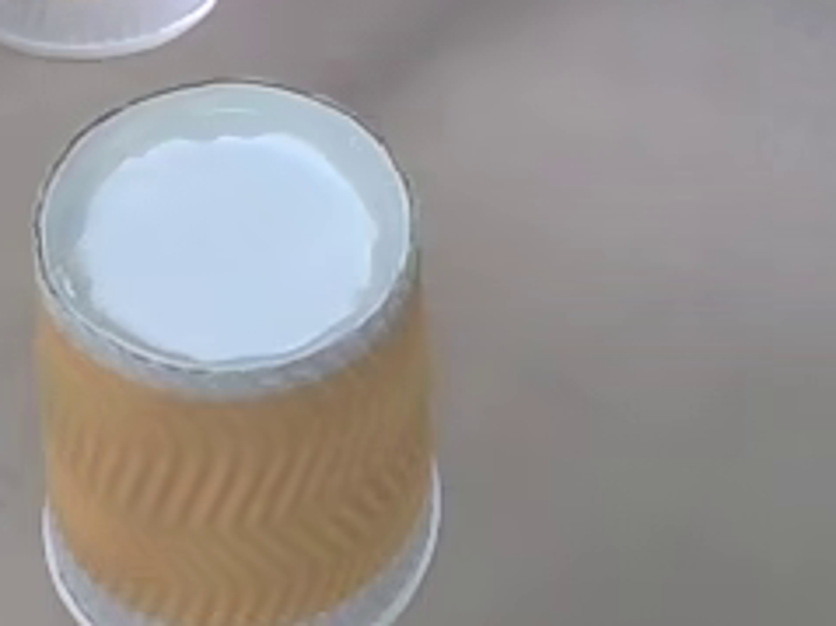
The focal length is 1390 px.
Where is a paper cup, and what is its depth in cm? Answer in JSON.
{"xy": [243, 494], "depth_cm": 19.5}
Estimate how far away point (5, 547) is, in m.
0.248
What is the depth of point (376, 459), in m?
0.204
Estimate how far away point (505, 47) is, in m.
0.325
